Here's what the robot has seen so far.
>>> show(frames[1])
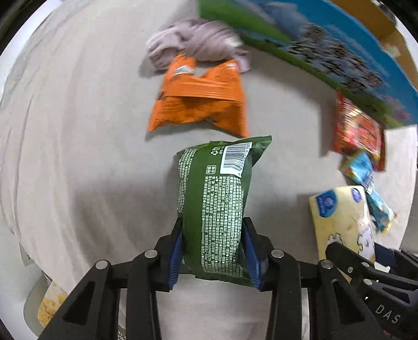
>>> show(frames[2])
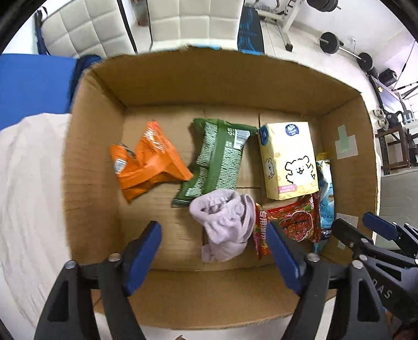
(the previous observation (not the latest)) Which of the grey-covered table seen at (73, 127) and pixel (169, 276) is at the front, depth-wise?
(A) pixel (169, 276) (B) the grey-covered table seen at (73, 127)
A
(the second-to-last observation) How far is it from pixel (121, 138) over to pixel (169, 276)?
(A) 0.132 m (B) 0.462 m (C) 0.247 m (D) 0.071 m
A
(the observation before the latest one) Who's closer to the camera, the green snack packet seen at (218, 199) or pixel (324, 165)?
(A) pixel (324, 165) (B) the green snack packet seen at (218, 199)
B
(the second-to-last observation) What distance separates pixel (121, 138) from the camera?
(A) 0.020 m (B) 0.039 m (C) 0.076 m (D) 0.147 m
D
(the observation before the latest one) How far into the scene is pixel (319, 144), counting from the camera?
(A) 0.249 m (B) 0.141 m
B
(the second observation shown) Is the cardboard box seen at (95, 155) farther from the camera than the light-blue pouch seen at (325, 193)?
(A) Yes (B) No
B
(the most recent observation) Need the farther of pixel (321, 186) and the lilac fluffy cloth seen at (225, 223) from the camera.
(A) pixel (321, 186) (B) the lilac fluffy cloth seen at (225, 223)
A
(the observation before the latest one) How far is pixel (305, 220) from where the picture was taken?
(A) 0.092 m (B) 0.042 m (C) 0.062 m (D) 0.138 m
D
